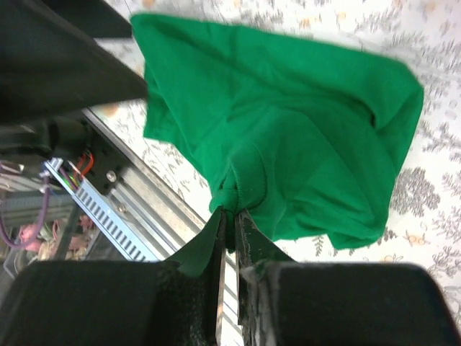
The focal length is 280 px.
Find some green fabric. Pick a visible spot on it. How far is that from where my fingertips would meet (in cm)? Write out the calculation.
Where the fingertips would meet: pixel (231, 211), depth: about 14.9 cm
Green fabric: pixel (297, 127), depth: about 26.4 cm
Forward = object depth - fingertip depth = 26.4 - 14.9 = 11.5 cm
Right of the fingertips: about 6.1 cm
Down from the fingertips: about -6.4 cm
Straight-line distance = sqrt(forward^2 + right^2 + down^2) = sqrt(11.5^2 + 6.1^2 + (-6.4)^2) = 14.5 cm
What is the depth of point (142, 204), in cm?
41.8
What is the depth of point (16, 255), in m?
1.438
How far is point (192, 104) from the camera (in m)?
0.364
